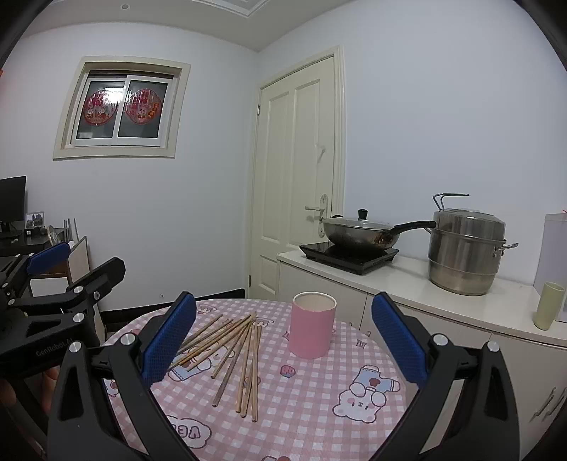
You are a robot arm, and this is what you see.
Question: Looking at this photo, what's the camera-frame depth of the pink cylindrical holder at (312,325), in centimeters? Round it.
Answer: 35 cm.

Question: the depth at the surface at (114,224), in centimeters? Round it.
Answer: 125 cm.

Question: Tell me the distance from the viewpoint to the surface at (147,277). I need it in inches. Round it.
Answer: 57 in.

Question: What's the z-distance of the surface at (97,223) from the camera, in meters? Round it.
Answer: 1.16 m.

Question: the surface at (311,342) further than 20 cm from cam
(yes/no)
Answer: Yes.

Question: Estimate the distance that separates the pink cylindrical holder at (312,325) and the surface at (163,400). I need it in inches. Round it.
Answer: 11 in.

